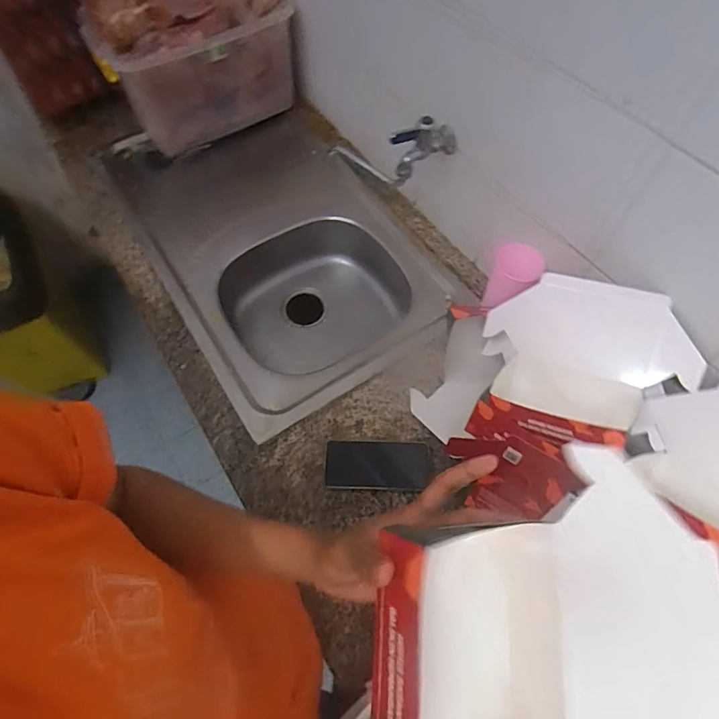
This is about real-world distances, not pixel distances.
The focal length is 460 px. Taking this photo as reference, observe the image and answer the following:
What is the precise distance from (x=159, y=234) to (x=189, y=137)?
14.40 inches

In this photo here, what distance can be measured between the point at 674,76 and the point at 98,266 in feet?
5.973

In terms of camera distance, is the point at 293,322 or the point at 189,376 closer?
the point at 189,376

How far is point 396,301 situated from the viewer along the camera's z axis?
1174mm

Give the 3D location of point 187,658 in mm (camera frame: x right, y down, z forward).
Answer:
(-130, 226, 346)

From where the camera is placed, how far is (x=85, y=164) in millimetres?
1048

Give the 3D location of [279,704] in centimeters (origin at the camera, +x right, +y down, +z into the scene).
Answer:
(-8.3, 35.8, 47.5)

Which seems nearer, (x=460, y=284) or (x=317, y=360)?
(x=460, y=284)

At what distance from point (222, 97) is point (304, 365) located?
2.202ft

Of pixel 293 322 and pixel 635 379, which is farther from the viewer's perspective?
pixel 293 322

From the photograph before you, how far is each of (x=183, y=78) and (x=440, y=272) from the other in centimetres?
72.8

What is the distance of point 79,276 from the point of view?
1.733m

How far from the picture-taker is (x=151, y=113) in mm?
1200

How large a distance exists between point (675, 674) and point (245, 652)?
359 mm

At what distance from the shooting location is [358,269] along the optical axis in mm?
1129

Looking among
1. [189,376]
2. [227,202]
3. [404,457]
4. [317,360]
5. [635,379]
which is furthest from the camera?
[227,202]

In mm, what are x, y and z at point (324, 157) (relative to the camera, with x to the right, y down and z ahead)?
(-87, -496, 1124)

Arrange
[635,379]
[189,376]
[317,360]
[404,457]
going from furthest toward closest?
[317,360], [189,376], [404,457], [635,379]

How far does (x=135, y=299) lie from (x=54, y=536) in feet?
2.564

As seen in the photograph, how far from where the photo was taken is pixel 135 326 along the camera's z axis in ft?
5.838

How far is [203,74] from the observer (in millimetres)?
1001

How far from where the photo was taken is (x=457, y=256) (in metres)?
0.966

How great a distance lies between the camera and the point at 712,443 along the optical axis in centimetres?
60.6
